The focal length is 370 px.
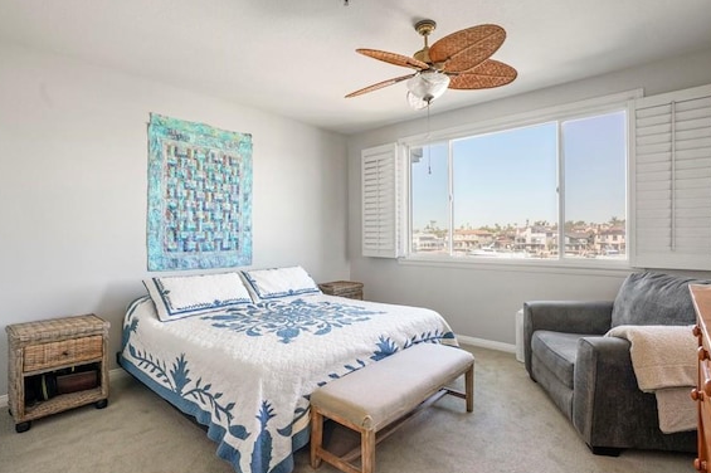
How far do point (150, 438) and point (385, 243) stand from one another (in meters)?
3.11

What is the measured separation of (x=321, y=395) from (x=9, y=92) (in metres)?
2.93

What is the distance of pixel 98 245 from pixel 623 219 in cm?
434

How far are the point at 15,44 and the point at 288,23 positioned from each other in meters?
1.96

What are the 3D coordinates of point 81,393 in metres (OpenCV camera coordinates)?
(-1.84, 1.05, 2.42)

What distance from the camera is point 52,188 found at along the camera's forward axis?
2.65m

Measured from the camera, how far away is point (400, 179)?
14.8 feet

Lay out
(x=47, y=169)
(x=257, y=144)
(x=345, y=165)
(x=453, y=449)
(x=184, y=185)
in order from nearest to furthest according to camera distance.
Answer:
(x=453, y=449) < (x=47, y=169) < (x=184, y=185) < (x=257, y=144) < (x=345, y=165)

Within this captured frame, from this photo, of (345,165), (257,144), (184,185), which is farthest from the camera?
(345,165)

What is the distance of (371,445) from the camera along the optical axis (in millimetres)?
1664

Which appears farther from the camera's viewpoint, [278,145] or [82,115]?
[278,145]

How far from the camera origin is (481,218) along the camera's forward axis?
4023 millimetres

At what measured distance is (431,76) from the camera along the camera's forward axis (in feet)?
6.91

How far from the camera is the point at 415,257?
4441mm

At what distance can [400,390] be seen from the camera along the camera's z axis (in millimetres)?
1865

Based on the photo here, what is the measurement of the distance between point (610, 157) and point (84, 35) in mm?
4175

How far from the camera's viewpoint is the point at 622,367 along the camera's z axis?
1.98m

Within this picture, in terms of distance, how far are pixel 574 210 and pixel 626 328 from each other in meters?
1.68

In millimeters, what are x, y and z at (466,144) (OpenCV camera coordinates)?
(1216, -1023, 4130)

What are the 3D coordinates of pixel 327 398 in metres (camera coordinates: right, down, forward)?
(-0.14, 0.79, 1.79)

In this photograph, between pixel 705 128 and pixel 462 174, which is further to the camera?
pixel 462 174

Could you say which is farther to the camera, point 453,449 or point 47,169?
point 47,169

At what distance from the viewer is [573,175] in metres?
3.44
